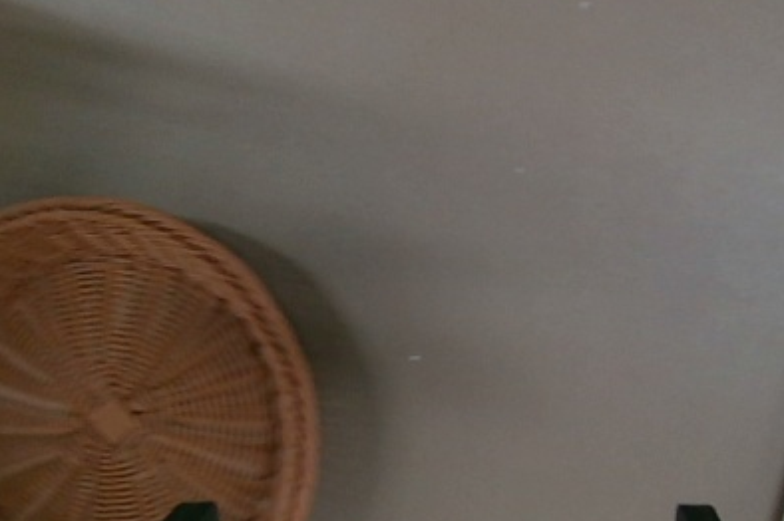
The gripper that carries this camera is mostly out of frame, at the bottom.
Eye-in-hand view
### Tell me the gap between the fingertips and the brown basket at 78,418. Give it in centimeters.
44.7 cm

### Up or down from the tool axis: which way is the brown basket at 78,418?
down

